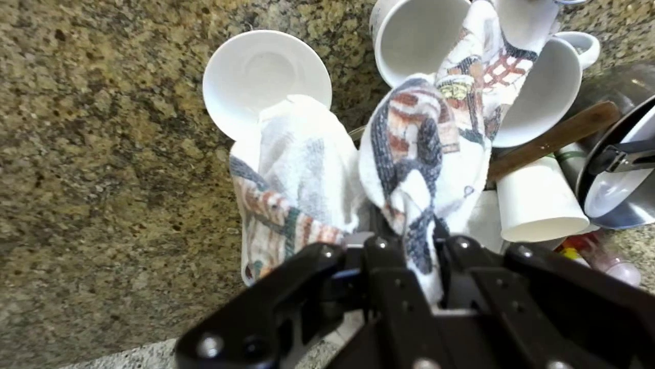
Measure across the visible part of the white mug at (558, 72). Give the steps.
Physical size ~ 13.2 cm
Edges: (518, 144), (581, 32)
Apparent size = sqrt((581 - 518)**2 + (144 - 32)**2) = 129 px
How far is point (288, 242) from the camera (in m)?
0.16
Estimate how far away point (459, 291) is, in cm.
10.9
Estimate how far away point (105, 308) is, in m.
0.63
